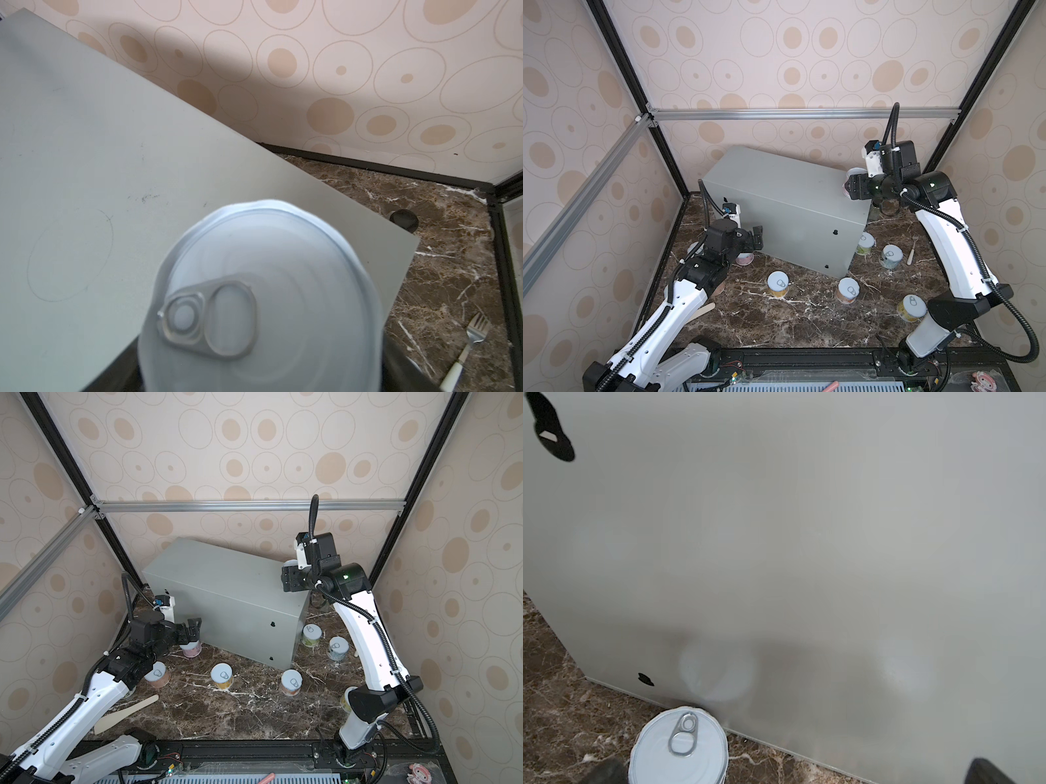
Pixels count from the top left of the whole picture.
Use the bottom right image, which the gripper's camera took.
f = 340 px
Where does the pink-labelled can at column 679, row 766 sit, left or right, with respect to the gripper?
Looks like left.
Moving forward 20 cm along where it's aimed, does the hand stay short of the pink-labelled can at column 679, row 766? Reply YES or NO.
NO
